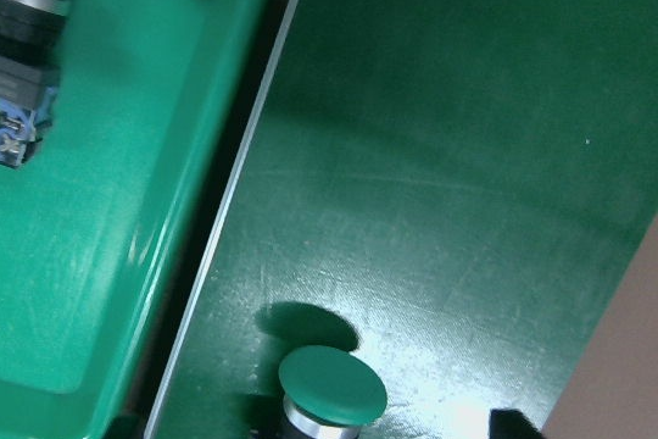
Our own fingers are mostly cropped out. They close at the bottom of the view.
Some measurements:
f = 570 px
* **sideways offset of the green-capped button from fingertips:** 0.9cm to the right
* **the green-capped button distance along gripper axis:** 4.0cm
